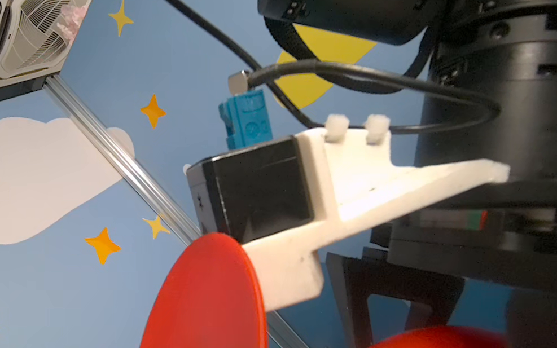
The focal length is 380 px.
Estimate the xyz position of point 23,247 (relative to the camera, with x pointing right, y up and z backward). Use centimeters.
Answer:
(-38.2, -10.4, -49.9)

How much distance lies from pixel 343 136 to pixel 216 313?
75 mm

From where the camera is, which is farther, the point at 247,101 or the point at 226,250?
the point at 247,101

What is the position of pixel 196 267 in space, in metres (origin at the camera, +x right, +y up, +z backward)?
(-0.027, -0.029, -0.118)

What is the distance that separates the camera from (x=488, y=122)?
0.493 feet

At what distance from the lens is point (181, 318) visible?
0.118 metres

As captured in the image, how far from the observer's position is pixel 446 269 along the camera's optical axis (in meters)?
0.142

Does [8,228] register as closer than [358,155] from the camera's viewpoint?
No

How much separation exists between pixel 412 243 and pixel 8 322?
0.519 meters

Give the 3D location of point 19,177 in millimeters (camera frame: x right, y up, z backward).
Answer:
(-424, -5, -551)

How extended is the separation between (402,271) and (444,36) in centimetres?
9.5

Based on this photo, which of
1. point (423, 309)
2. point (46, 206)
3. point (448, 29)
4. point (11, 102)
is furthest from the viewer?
point (11, 102)

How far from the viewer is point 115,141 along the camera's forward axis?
74.4cm

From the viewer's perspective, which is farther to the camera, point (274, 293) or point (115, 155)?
point (115, 155)

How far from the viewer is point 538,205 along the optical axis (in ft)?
0.408

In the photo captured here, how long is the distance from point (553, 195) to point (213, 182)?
93 mm

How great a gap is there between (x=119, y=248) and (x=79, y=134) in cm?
23.7

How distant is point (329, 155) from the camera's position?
141 millimetres

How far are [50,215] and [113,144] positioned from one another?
8.35 inches

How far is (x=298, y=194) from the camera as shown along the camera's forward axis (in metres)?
0.122

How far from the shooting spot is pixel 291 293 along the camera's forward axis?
4.69 inches

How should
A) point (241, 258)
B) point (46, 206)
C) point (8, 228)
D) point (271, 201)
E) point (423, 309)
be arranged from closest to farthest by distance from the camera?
point (241, 258) < point (271, 201) < point (423, 309) < point (8, 228) < point (46, 206)

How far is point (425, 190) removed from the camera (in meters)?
0.132
